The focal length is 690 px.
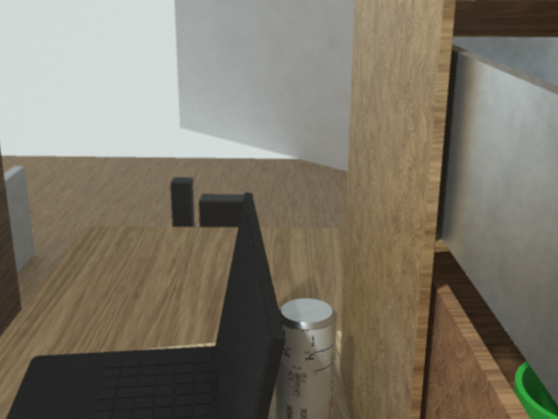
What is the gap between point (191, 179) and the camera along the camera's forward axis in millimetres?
2336

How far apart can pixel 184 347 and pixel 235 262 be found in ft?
0.453

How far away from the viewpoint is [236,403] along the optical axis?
0.556m

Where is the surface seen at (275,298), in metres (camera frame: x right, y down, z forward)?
(-0.003, 0.064, 0.499)

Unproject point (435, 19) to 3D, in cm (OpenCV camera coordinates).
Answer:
(8.0, -9.7, 35.5)

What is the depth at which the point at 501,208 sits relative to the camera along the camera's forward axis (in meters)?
0.293

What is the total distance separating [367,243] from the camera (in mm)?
570

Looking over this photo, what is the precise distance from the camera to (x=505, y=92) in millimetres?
288

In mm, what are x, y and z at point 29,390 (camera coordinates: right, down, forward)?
(-251, 182, 703)

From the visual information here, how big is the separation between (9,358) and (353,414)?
39.6cm

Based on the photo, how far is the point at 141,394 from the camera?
0.694 m

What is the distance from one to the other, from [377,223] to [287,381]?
0.580 feet

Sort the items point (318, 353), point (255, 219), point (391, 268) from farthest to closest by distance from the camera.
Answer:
point (255, 219) > point (318, 353) > point (391, 268)

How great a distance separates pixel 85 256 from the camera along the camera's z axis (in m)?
1.058

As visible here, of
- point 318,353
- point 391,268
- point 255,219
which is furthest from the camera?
point 255,219

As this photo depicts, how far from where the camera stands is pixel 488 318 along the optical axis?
46.9 centimetres

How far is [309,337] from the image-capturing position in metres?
0.585

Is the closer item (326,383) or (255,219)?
(326,383)

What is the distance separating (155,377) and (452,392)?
0.425 meters

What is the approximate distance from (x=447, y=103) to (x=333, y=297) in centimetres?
58.5

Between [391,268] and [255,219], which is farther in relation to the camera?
[255,219]

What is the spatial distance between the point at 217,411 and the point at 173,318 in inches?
8.88
